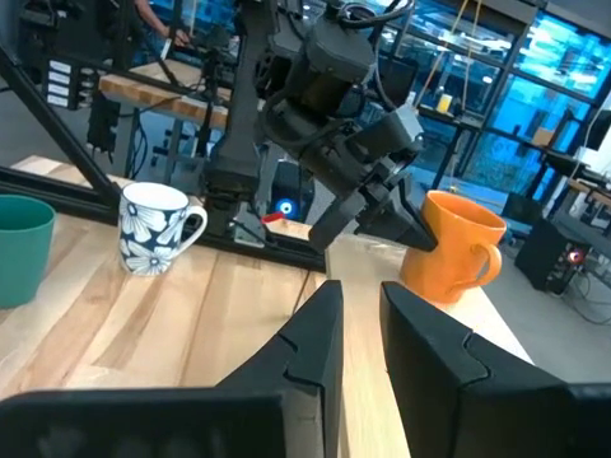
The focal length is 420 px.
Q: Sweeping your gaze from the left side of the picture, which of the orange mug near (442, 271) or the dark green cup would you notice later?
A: the orange mug
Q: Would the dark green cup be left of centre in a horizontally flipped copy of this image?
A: no
